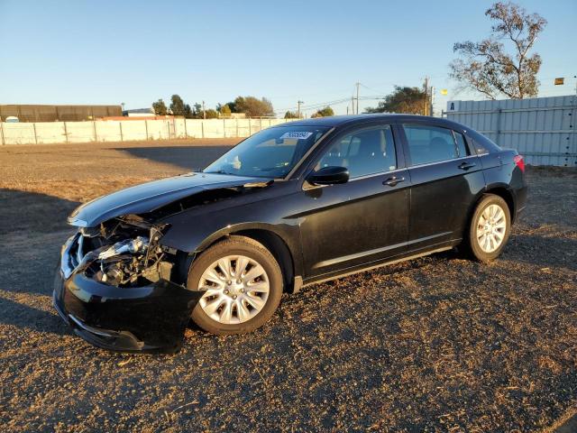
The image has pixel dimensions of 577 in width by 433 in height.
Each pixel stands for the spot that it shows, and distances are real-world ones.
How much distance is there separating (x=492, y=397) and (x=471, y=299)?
1606 mm

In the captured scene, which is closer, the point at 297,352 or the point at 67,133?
the point at 297,352

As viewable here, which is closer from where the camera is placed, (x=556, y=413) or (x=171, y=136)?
(x=556, y=413)

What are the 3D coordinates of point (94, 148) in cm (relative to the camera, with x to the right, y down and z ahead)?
(-1521, -533, 3575)

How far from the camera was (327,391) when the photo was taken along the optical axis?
280 cm

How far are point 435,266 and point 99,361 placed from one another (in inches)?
143

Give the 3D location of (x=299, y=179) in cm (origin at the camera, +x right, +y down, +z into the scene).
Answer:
(10, -32, 391)

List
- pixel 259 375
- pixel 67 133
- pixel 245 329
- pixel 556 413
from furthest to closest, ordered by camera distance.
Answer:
pixel 67 133 > pixel 245 329 > pixel 259 375 > pixel 556 413

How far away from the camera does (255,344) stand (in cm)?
346

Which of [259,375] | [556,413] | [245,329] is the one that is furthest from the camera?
[245,329]

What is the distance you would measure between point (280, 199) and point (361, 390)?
1.62 metres

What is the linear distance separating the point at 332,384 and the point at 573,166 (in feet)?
49.0

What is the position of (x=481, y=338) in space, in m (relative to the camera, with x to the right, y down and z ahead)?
(1.45, 0.92, 3.43)

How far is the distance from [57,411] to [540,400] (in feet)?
9.23

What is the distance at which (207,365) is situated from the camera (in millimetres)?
3152

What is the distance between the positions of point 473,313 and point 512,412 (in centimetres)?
141

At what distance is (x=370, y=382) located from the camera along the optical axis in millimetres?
2885

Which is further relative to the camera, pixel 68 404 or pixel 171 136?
pixel 171 136

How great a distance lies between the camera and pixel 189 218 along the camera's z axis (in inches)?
133

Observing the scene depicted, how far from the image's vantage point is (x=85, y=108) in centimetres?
7888

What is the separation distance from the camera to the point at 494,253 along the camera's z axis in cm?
528

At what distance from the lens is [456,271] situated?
5000mm

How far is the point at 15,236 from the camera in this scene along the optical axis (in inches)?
285
